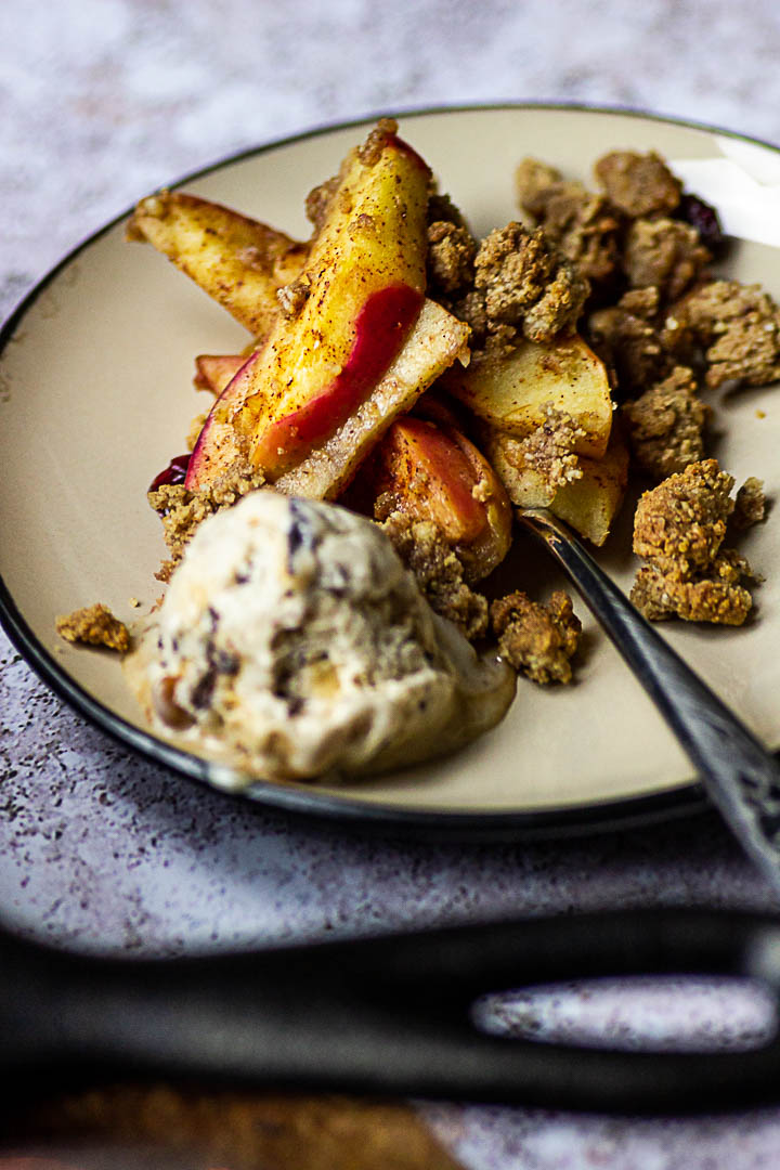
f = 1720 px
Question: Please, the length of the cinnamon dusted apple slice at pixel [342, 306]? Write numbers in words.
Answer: seven centimetres

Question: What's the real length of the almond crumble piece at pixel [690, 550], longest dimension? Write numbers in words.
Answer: three centimetres

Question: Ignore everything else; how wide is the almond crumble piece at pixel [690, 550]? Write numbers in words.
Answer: two centimetres

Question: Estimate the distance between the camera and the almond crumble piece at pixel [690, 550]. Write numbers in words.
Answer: thirty-four centimetres

